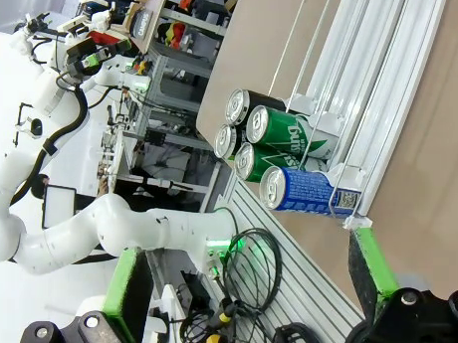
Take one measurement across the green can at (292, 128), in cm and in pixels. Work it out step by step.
Physical size ≈ 5.2 cm
Opposite edges: (286, 151), (297, 115)
Size in the image = √((297 - 286)² + (151 - 115)²) = 38 px
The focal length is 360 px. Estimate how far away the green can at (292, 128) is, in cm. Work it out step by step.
Depth = focal length · physical size / size in the image = 360 · 5.2 / 38 = 49.3 cm
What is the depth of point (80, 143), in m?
2.488
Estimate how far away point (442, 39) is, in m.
0.420
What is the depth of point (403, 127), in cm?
45.2
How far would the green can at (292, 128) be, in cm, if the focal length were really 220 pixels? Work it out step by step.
Depth = focal length · physical size / size in the image = 220 · 5.2 / 38 = 30.1 cm
